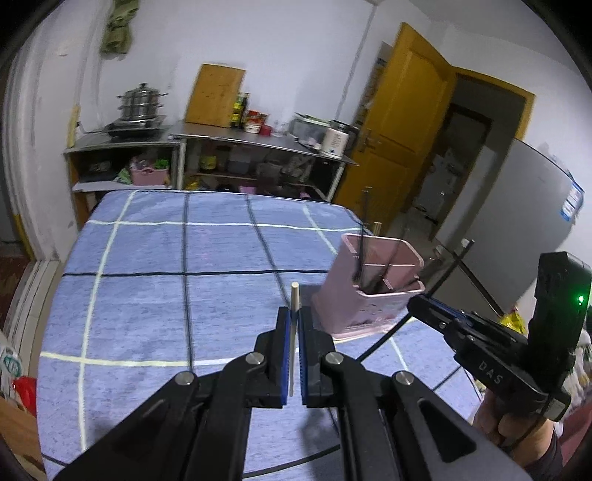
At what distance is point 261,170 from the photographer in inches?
61.98

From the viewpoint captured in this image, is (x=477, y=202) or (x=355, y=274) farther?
(x=477, y=202)

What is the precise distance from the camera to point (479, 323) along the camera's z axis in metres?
0.148

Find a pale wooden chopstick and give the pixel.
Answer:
[294, 295]

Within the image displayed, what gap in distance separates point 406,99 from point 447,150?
94.44 inches

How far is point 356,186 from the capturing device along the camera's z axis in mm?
1677

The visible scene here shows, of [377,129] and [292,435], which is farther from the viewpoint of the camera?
[377,129]

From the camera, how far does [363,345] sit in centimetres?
34.7

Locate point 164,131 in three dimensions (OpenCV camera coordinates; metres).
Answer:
(-0.733, -0.701, 1.016)

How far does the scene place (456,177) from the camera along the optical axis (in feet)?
10.119

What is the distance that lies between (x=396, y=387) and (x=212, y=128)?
1.522 metres

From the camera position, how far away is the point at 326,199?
1.591 m

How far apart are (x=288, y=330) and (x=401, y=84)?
1821 mm

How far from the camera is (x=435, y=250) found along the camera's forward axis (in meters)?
2.526

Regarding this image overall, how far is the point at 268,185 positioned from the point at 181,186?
0.595 meters

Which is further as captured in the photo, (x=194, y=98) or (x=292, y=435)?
(x=194, y=98)

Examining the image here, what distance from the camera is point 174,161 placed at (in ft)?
3.389

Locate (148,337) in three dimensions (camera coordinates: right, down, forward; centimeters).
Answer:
(-19.6, 11.3, 24.9)
